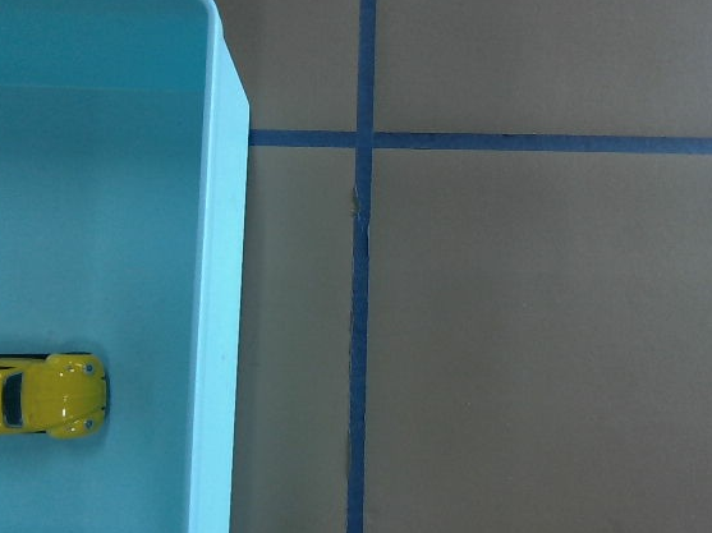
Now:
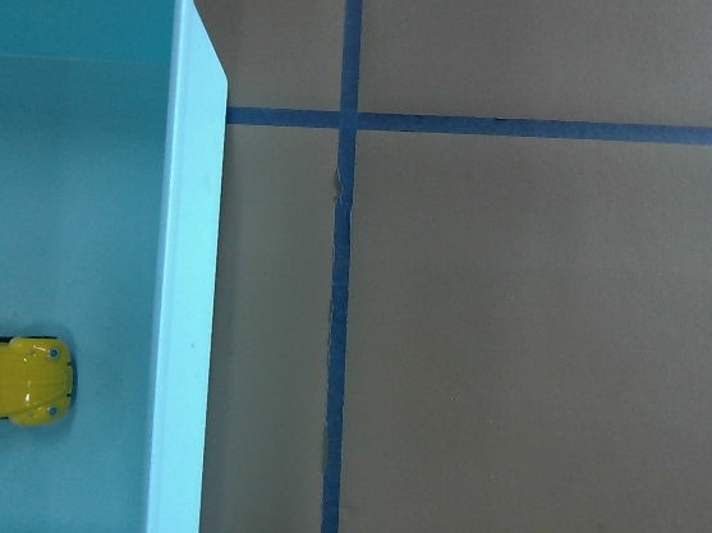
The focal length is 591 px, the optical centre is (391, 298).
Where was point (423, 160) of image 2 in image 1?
[436, 176]
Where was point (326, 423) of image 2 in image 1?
[350, 430]
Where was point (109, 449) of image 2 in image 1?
[142, 459]
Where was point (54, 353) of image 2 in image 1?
[89, 368]
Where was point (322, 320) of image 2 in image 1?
[344, 330]
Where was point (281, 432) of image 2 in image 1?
[307, 439]
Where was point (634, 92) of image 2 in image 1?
[636, 106]
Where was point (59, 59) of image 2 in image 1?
[89, 89]
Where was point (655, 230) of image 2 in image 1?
[660, 237]
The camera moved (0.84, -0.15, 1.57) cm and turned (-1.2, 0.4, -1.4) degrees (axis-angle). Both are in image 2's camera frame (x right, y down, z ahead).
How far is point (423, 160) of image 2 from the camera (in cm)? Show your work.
Match in image 1: (436, 176)
Lens distortion: small
Without the rotation = (436, 176) rotated by (1.2, -0.4, 1.4) degrees = (435, 164)
Parallax in x = 435 − 423 = 12 px
Pixels from centre = 435 − 391 = 44 px
Depth = (focal length × move right − pixels from centre × move ahead) / parallax = (591 × 0.84 − 44 × 1.57) / 12 = (496.44 − 69.08) / 12 = 427.36 / 12 = 35.6 cm
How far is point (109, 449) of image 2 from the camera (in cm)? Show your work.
Match in image 1: (142, 459)
Lens distortion: small
Without the rotation = (142, 459) rotated by (1.2, -0.4, 1.4) degrees = (135, 440)
Parallax in x = 135 − 109 = 26 px
Pixels from centre = 135 − 391 = -256 px
Depth = (focal length × move right − pixels from centre × move ahead) / parallax = (591 × 0.84 − (-256) × 1.57) / 26 = (496.44 − (-401.92)) / 26 = 898.36 / 26 = 34.6 cm
